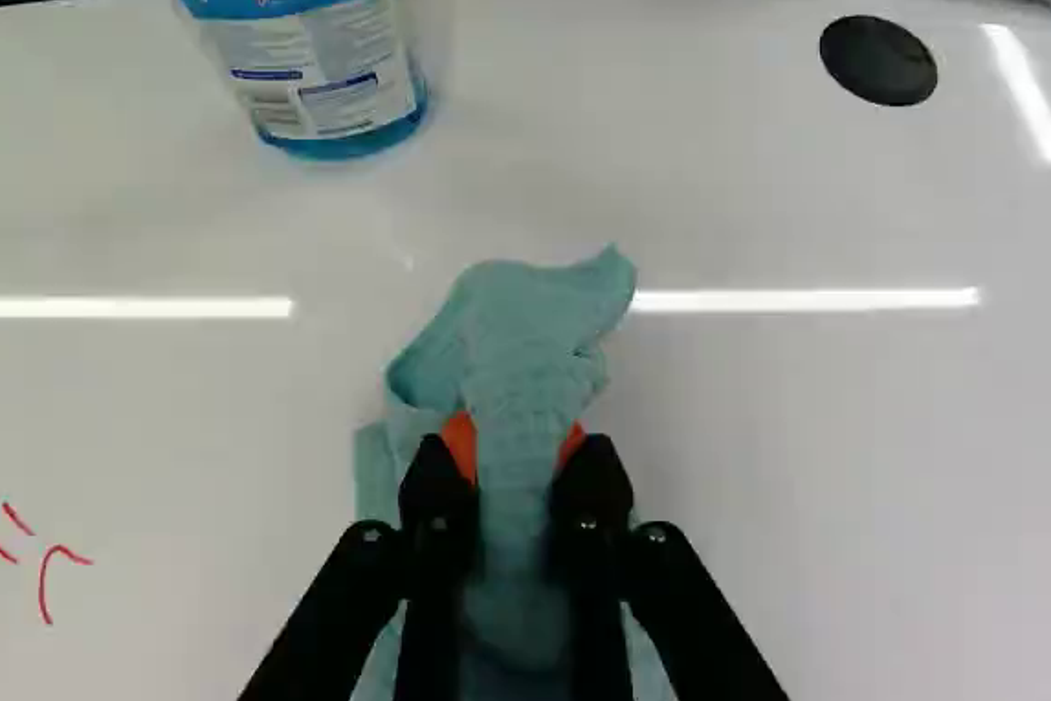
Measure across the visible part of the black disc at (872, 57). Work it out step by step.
True span ~ 9.1 cm
Endpoints: (822, 32), (933, 88)
Span in the image = sqrt((933 - 822)**2 + (88 - 32)**2) = 124 px
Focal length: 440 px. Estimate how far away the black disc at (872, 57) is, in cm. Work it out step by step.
Depth = focal length * true span / span in the image = 440 * 9.1 / 124 = 32.3 cm
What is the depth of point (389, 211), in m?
0.279
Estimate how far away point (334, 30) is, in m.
0.213
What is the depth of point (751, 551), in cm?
22.3
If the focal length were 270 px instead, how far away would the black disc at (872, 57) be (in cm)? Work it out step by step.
Depth = focal length * true span / span in the image = 270 * 9.1 / 124 = 19.8 cm
